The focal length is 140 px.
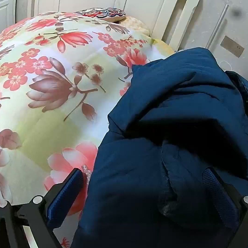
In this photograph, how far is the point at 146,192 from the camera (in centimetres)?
9.2

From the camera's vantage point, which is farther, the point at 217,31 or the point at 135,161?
the point at 217,31

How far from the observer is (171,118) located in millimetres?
102

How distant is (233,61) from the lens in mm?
722

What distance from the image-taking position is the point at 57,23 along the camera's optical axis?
0.16m

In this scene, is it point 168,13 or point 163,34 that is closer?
point 168,13

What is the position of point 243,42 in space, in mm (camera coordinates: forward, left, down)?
(591, -772, -576)

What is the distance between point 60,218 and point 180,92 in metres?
0.13

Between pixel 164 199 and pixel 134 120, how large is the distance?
0.210 feet

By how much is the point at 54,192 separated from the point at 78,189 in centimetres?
2.5

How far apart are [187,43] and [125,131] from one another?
95.8cm

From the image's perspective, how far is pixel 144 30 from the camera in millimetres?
706

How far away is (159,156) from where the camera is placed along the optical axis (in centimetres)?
11.1

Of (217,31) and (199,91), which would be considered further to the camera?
(217,31)

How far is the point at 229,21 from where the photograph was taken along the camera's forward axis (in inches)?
21.33

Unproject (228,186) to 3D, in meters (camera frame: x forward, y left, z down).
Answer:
(0.067, -0.066, 0.040)

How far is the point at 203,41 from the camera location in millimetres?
729
